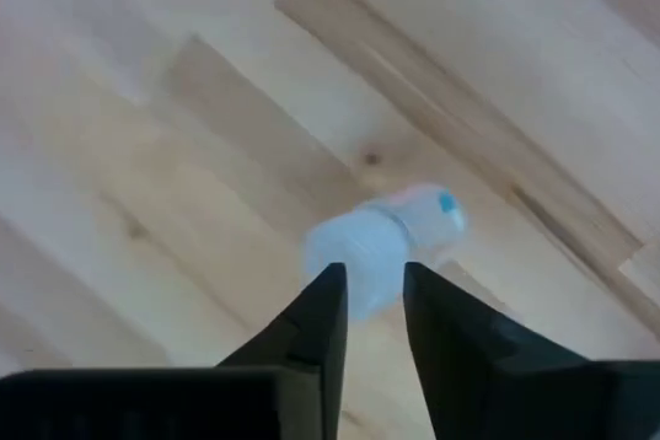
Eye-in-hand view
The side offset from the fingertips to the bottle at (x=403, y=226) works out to 0.013 m right.
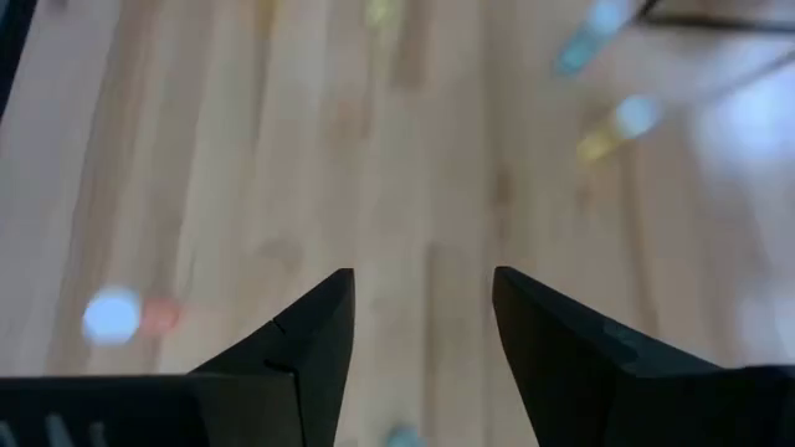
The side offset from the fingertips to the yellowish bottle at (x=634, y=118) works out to 0.153 m right.
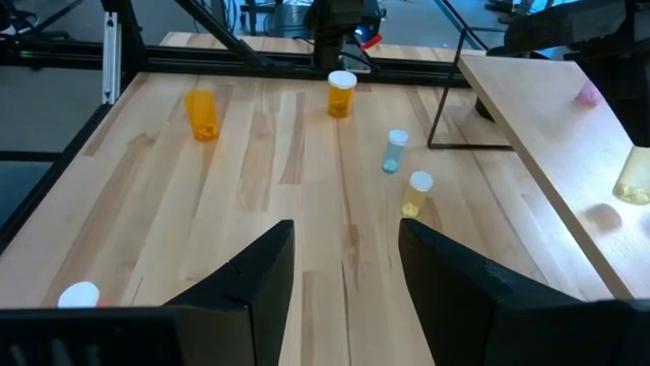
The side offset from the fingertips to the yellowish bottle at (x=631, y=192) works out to 0.230 m right.
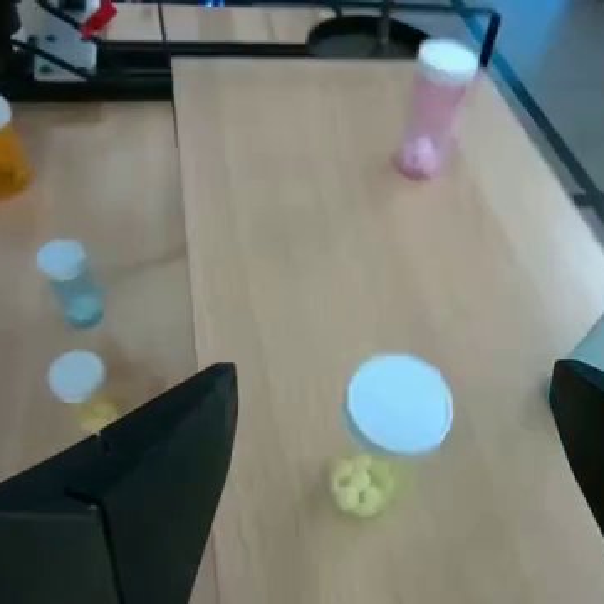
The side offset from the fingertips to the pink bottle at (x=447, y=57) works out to 0.029 m right.
